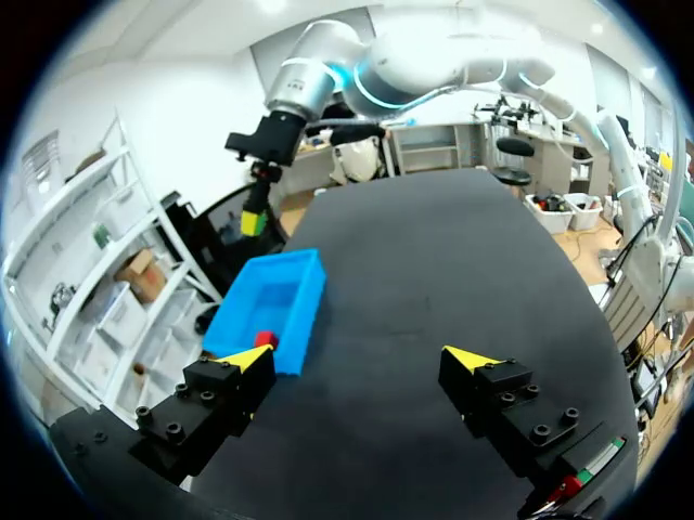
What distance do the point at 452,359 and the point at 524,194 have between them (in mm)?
2336

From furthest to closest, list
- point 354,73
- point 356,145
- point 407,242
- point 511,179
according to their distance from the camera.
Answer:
point 356,145
point 511,179
point 407,242
point 354,73

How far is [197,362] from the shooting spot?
6.9 centimetres

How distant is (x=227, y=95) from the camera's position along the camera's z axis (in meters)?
1.825

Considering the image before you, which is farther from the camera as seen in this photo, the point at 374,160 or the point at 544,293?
the point at 374,160

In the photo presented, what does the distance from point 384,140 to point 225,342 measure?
231.7 cm

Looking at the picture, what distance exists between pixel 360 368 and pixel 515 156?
8.061 ft

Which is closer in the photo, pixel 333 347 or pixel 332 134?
pixel 333 347

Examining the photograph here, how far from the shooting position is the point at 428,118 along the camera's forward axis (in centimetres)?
231.2

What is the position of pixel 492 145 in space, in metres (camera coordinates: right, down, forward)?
(1.600, -1.409, 2.077)

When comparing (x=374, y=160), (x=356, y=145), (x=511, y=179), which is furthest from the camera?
(x=374, y=160)

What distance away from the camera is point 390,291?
1.309ft

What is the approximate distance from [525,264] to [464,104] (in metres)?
3.060

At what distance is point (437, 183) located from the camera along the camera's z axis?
72.1 centimetres

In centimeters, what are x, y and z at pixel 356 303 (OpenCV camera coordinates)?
(-0.1, 6.7, 39.5)

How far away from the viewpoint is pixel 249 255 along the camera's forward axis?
121.8 centimetres

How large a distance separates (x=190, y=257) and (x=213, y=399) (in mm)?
1523

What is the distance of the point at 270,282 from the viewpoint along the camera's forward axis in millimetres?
485

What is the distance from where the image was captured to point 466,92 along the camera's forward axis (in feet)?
6.946

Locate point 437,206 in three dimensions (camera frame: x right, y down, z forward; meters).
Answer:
(0.225, -0.164, 0.597)

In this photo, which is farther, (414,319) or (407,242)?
(407,242)

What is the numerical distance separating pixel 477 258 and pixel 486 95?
3.155 m

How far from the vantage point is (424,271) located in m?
0.417
